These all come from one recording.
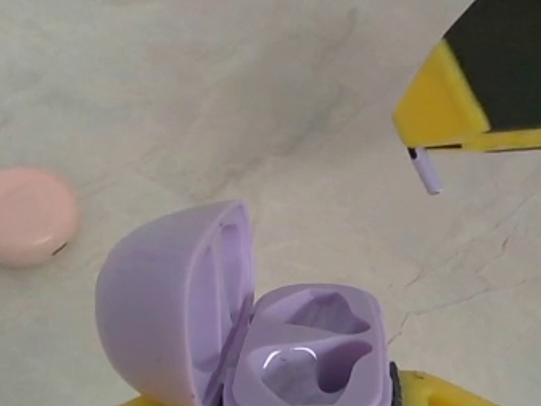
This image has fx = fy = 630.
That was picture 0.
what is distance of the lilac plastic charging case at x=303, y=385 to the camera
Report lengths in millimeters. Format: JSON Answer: {"result_mm": 80}
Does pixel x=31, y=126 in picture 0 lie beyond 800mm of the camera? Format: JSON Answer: {"result": false}
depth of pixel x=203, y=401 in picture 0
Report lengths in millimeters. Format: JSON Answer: {"result_mm": 72}
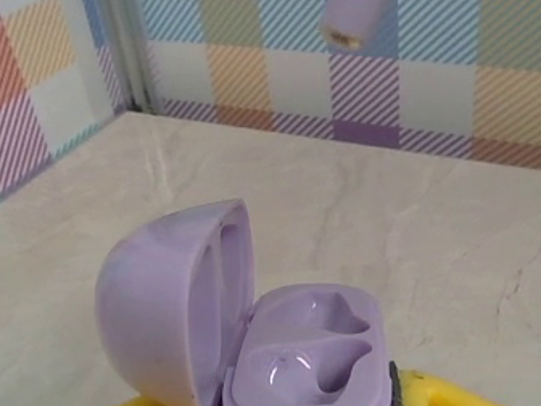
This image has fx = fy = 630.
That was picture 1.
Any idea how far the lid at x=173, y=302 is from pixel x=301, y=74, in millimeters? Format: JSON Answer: {"result_mm": 743}
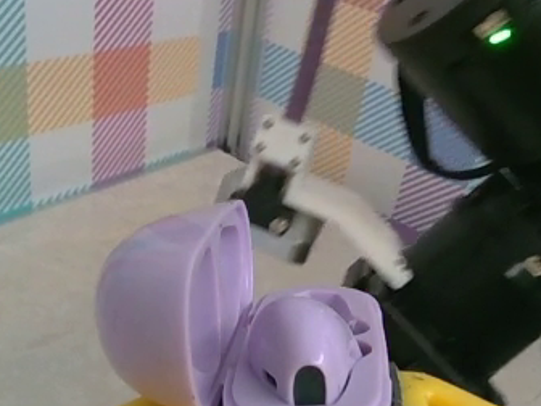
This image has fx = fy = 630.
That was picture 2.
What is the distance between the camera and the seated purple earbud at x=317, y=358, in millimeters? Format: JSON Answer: {"result_mm": 71}
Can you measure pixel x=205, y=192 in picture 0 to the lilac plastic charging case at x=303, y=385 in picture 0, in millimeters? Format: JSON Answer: {"result_mm": 268}
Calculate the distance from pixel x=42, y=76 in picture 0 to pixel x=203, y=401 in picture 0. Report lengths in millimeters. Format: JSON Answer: {"result_mm": 325}
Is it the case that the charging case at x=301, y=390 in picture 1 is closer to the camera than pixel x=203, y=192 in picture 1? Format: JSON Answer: {"result": true}
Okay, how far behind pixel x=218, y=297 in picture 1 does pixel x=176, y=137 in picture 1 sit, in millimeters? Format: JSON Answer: {"result_mm": 695}
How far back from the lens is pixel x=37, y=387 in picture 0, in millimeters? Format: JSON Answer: {"result_mm": 261}
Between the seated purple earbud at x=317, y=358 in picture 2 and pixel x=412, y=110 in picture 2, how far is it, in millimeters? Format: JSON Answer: {"result_mm": 176}
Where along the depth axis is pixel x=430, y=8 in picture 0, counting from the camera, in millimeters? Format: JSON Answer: {"result_mm": 533}
